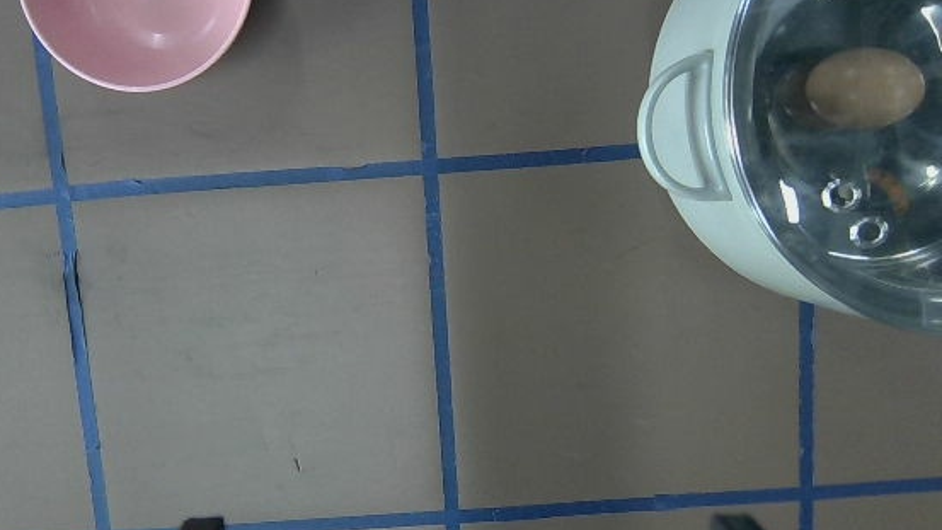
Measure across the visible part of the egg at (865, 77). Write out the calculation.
True size: about 4.3 cm
Endpoints: (865, 48), (865, 128)
Size in the image = 128 - 48 = 80 px
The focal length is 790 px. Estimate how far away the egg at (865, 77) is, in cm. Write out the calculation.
Distance from the camera = focal length * true size / size in the image = 790 * 4.3 / 80 = 42.5 cm
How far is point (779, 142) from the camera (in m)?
0.46
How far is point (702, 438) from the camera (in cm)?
52.7
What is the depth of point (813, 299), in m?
0.42
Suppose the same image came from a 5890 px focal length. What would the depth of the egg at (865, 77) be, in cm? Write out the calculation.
Distance from the camera = focal length * true size / size in the image = 5890 * 4.3 / 80 = 316.6 cm
